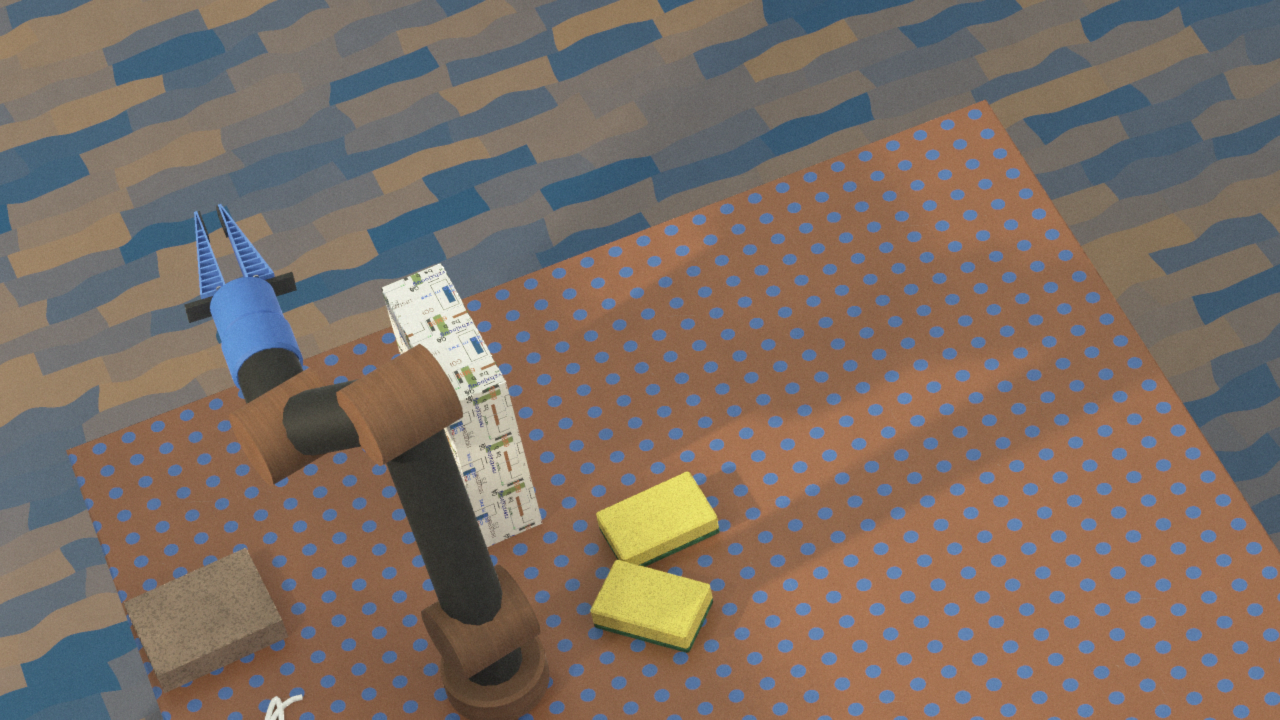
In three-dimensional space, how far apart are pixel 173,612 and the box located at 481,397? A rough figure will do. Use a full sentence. Pixel 173,612 and the box located at 481,397 sit about 0.4 metres from each other.
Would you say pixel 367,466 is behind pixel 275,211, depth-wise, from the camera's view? no
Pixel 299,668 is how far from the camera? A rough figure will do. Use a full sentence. In this image, the depth of pixel 299,668 is roughly 3.2 metres.
